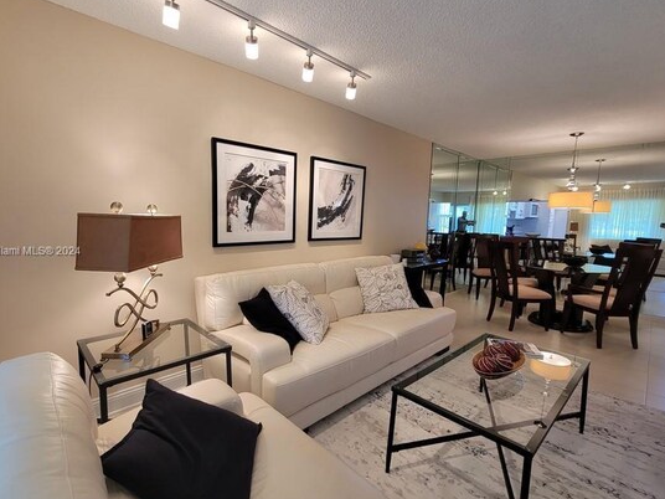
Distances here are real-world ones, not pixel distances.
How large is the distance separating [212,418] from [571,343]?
4037mm

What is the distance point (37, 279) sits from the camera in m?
1.80

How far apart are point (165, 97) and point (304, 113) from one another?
4.22 feet

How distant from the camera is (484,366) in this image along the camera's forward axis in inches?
76.7

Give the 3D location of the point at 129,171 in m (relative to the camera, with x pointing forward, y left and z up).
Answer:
(2.09, 1.33, 0.51)

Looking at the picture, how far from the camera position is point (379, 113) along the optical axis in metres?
3.67

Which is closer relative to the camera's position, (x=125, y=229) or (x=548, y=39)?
(x=125, y=229)

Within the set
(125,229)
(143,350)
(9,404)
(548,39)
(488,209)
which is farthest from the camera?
(488,209)

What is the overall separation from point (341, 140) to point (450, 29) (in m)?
1.64

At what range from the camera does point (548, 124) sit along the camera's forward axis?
3.96 metres

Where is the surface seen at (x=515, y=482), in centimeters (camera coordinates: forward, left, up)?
(178, -96, -123)

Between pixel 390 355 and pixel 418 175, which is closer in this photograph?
pixel 390 355

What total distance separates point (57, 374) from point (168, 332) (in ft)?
3.67

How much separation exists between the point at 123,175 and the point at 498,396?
8.79 ft

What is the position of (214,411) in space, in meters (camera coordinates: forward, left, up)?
(1.20, 0.45, -0.60)

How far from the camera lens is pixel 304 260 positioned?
330 cm

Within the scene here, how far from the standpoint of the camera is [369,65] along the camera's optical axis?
2.51 m

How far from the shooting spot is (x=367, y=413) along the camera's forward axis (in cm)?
230

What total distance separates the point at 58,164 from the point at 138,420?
1595 millimetres

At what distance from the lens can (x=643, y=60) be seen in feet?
7.77

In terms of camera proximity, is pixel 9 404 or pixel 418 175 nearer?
pixel 9 404

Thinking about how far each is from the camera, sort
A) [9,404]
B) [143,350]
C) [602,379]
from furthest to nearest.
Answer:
[602,379] → [143,350] → [9,404]

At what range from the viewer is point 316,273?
3.02 metres
